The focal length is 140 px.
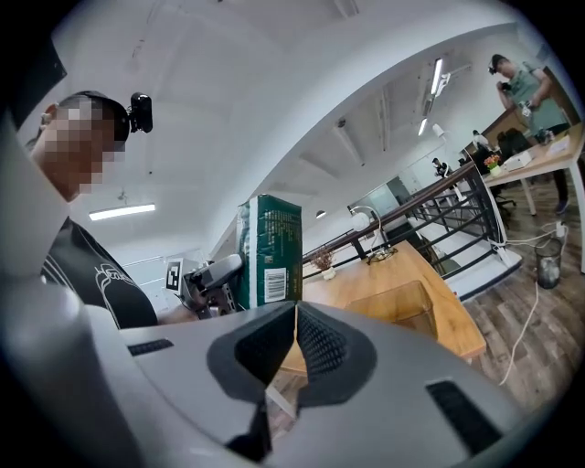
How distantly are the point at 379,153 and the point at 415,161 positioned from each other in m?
1.899

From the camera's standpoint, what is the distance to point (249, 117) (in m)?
1.877

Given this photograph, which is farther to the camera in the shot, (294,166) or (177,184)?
(294,166)

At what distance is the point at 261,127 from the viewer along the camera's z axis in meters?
1.804

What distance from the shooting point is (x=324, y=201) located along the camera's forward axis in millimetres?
7930

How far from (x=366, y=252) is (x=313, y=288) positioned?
2.154 feet

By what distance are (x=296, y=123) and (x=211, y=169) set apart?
236.1 centimetres

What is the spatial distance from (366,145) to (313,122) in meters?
5.013

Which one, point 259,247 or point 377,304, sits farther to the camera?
point 377,304

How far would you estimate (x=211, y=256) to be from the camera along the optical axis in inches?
142.69

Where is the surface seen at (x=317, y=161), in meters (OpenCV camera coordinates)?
(0.868, -2.739, 4.813)

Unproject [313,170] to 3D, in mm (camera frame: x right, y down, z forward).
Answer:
(744, -2557, 5241)

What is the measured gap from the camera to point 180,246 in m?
2.988

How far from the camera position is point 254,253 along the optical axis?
19.0cm

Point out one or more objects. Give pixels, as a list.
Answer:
- clear box-shaped holder (402, 312)

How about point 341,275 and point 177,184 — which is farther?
point 177,184

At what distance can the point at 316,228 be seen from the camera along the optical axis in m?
8.796

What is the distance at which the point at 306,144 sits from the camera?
5.109ft
